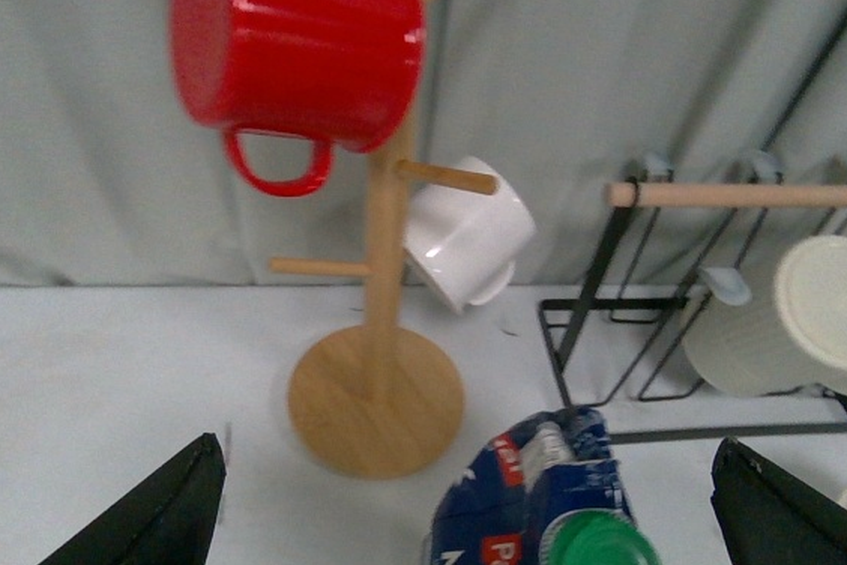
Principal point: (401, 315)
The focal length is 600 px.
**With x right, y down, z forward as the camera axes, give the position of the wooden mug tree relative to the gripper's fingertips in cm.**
(-2.8, 3.1, 30.9)

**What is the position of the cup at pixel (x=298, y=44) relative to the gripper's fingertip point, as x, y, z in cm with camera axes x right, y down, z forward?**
(-4.2, -10.7, 8.7)

